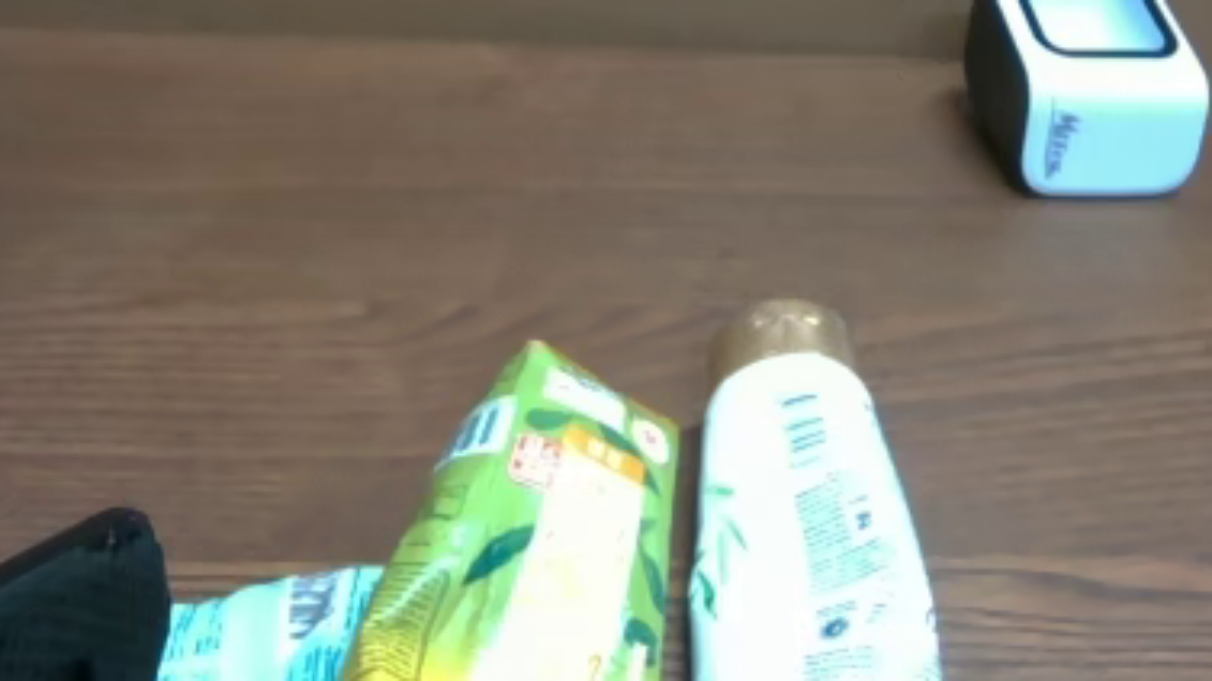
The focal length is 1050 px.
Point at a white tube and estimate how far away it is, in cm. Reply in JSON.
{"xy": [814, 650], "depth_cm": 23.7}
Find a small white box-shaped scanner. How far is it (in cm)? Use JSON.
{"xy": [1081, 65], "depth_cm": 47.9}
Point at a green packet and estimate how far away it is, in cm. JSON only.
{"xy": [503, 679], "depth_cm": 22.2}
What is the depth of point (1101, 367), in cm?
39.2
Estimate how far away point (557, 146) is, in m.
0.512
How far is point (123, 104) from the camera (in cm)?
52.5
